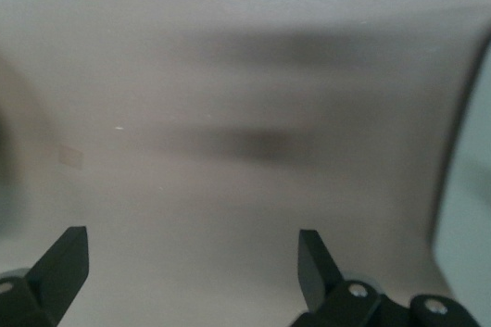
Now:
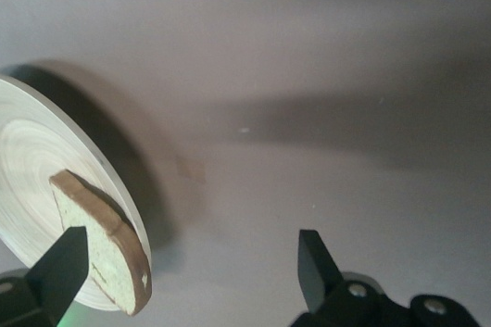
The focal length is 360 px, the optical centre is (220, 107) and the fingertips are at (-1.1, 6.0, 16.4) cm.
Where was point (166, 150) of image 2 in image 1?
[45, 135]
